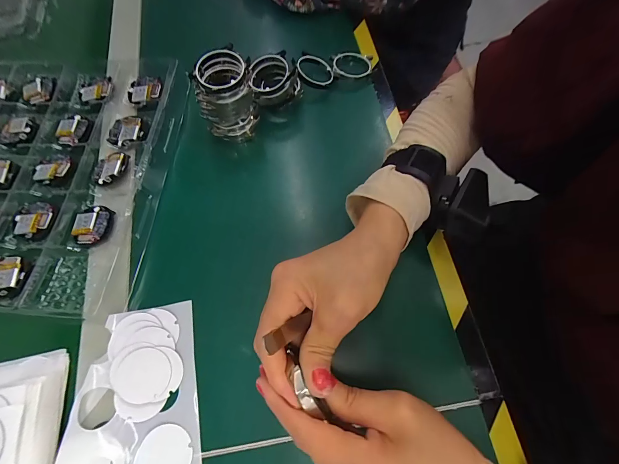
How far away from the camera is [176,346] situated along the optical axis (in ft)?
0.84

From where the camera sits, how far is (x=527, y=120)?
0.23 m

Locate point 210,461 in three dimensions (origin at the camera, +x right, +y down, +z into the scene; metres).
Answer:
(-0.129, 0.302, 0.392)

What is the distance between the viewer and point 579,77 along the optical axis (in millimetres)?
194

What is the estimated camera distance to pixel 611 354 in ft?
0.66

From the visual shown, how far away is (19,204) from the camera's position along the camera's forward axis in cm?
31.9

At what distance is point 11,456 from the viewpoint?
20.6cm

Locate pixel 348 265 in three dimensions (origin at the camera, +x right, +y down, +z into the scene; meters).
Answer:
(0.024, 0.020, 0.182)

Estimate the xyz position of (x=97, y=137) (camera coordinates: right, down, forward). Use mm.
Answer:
(-242, -109, 342)

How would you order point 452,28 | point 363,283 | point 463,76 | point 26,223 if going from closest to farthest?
point 363,283 → point 463,76 → point 26,223 → point 452,28

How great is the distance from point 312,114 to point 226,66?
12.1 centimetres

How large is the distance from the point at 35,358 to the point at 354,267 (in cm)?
29.6

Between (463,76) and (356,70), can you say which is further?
(356,70)

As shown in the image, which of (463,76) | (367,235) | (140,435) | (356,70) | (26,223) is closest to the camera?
(367,235)

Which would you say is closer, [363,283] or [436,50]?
[363,283]

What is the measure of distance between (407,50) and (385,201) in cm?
48.1

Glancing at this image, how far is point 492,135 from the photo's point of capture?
0.25 meters

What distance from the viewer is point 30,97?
361 mm

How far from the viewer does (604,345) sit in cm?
20.5

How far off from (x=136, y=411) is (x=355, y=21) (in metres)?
0.51

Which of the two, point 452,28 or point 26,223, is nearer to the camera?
point 26,223

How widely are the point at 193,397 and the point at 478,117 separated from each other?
33.2 cm

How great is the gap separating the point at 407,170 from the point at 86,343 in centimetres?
31.4
